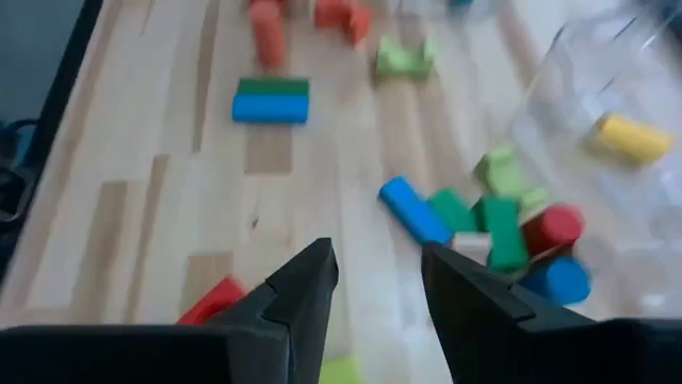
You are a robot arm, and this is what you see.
Question: For the green bar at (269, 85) to end up at the green block at (445, 202), does it shift right or left?
Answer: Right.

Question: If the red block at (552, 230) were picked up and set down at the green bar, which way would it have moved across the image: left or right?
Answer: Left.

Question: For reaching the green bar, does the green block at (445, 202) go up or down in the picture?
Answer: Up.

Question: Would a 7 cm gap between the fingers be too small for the red block at (552, 230)?
Answer: No.

Question: Considering only the image's vertical axis, to reach the green bar, which way does the red block at (552, 230) need to move?
Answer: Up.

